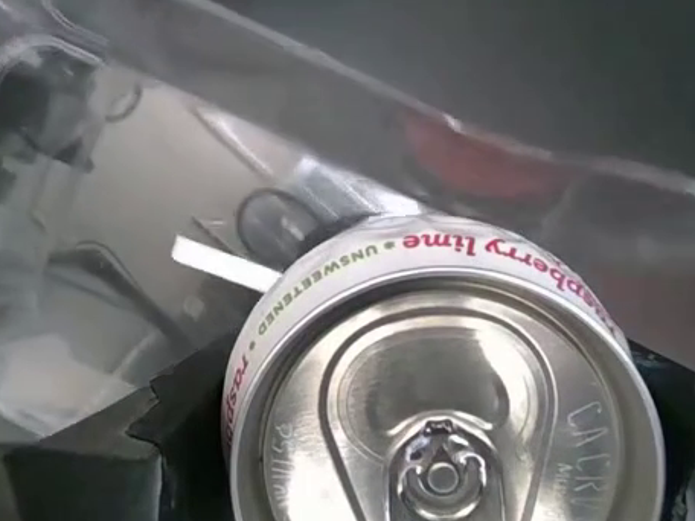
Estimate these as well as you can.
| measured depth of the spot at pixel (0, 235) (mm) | 186 |
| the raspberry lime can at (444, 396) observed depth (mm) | 66 |
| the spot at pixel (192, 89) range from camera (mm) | 186 |
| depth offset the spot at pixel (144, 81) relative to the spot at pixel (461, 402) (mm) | 119 |
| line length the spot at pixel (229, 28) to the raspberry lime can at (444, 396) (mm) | 172 |
